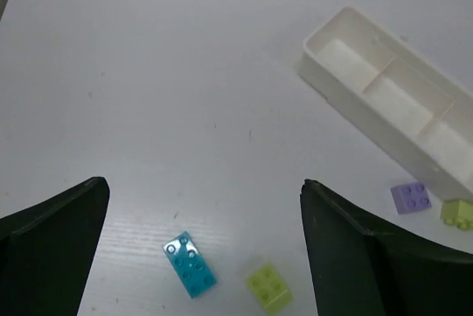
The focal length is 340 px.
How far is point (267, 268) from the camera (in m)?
0.366
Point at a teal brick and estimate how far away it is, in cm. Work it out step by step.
Location: (191, 263)
Endpoints: (173, 239), (205, 290)
Span in pixels = sqrt((205 - 173)**2 + (290 - 239)**2) = 60 px
Physical span ~ 6.3 cm
Depth = focal length * physical span / span in pixels = 340 * 6.3 / 60 = 35.7 cm
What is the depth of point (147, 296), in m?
0.373
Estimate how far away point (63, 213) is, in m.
0.108
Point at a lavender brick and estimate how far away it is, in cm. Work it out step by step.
Location: (413, 196)
Endpoints: (395, 202), (426, 193)
Span in pixels = sqrt((426 - 395)**2 + (202 - 193)**2) = 32 px
Physical span ~ 3.6 cm
Depth = focal length * physical span / span in pixels = 340 * 3.6 / 32 = 38.2 cm
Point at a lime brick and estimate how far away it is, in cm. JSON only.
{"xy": [269, 288], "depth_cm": 35.8}
